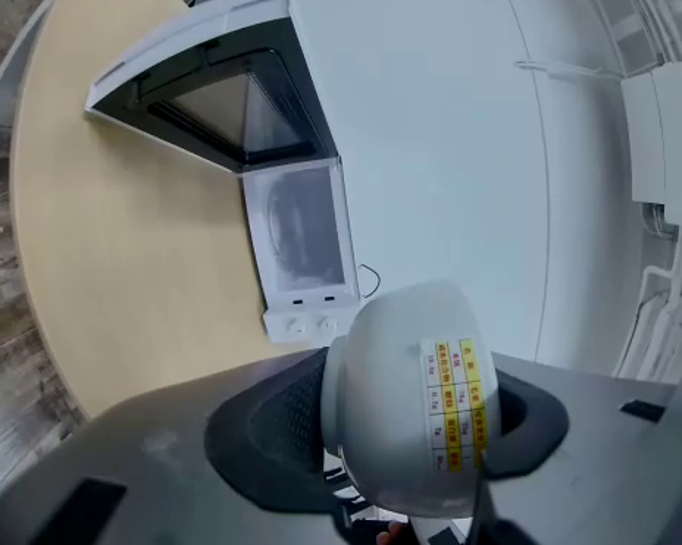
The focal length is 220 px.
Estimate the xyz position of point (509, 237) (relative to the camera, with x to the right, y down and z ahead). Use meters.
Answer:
(0.890, -0.168, 0.960)

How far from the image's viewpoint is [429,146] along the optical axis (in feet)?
2.808

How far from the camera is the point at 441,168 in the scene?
88.3 centimetres

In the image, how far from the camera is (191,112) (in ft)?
0.695

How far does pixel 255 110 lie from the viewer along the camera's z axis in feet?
0.763

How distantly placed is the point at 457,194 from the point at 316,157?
0.807 meters

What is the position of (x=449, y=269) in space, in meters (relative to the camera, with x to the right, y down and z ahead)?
(0.540, -0.005, 1.033)

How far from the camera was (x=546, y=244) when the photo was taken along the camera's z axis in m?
0.955

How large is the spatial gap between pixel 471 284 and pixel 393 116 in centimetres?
93.5

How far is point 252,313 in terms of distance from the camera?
1.636 ft

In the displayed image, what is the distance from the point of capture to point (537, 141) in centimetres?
78.0

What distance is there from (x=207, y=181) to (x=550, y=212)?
1.541m

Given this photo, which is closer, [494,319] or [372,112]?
[372,112]

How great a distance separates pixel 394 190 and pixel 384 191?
0.048 m

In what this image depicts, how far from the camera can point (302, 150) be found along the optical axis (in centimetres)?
37.1

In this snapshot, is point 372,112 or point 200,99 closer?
point 200,99

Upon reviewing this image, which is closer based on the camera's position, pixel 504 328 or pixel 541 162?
pixel 541 162

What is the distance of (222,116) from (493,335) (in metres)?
1.529

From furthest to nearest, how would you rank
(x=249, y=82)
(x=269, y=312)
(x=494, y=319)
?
(x=494, y=319), (x=269, y=312), (x=249, y=82)

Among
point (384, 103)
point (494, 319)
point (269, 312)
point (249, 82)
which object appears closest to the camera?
point (249, 82)

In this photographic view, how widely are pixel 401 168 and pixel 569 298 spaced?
58.03 inches

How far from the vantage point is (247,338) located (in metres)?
0.469

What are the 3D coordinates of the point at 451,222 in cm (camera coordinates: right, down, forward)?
(53.2, -23.5, 95.9)
